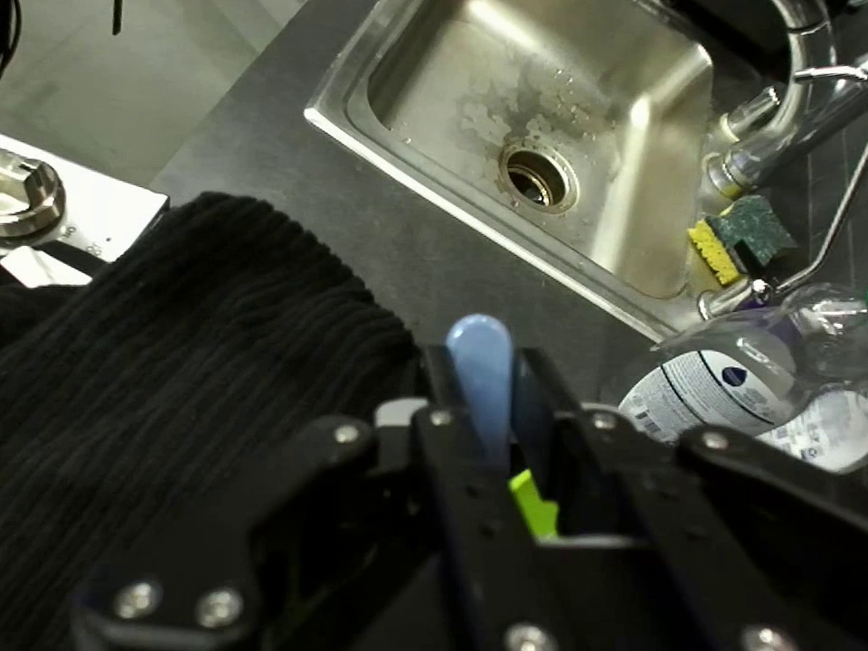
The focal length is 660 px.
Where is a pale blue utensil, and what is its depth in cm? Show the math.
Location: (485, 402)
Endpoints: (469, 314), (510, 443)
Apparent size = sqrt((510 - 469)^2 + (443 - 314)^2) = 135 px
Actual size ≈ 3.3 cm
Distance = focal length * actual size / apparent size = 660 * 3.3 / 135 = 16.1 cm
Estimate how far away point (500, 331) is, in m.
0.161
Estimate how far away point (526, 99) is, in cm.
89.3
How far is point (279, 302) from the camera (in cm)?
22.9
